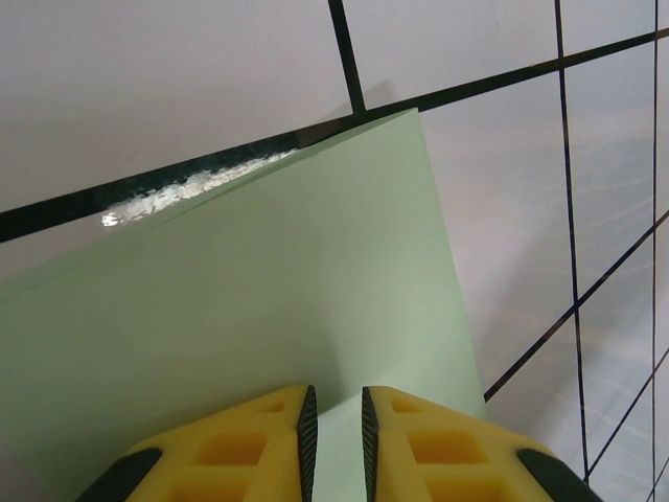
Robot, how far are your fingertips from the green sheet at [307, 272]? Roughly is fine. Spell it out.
three centimetres
